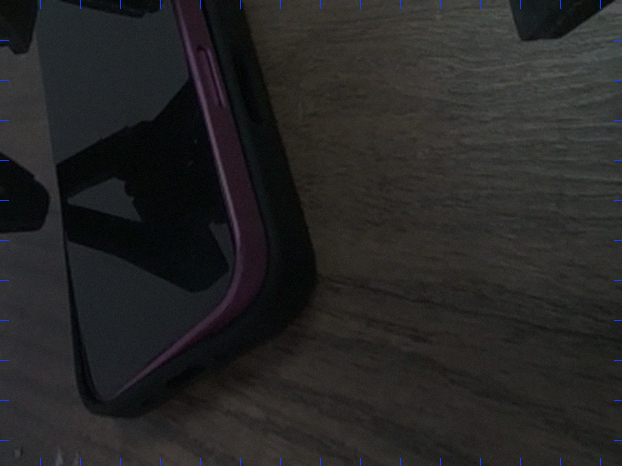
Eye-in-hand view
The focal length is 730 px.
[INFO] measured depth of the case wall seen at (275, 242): 144 millimeters
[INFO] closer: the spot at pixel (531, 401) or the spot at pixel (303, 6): the spot at pixel (531, 401)
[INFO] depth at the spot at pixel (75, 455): 200 millimeters
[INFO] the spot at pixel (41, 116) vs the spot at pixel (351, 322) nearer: the spot at pixel (351, 322)
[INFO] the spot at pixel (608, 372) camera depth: 104 millimeters
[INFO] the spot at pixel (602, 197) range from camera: 110 millimeters
